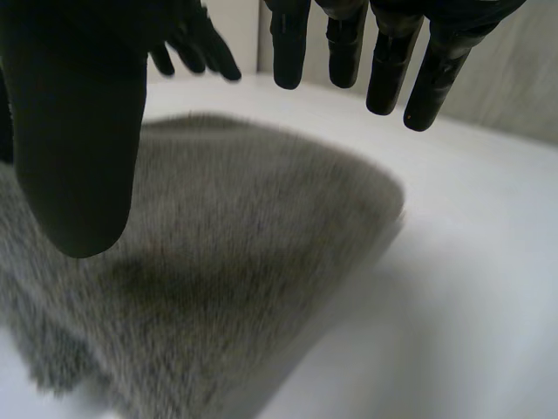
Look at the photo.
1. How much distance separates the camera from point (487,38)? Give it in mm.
531 mm
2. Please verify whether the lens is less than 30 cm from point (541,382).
yes
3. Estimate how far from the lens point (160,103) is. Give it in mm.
651 mm
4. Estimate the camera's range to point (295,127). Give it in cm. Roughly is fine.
57 cm
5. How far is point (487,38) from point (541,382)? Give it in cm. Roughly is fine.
54 cm
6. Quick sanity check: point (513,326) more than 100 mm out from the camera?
yes
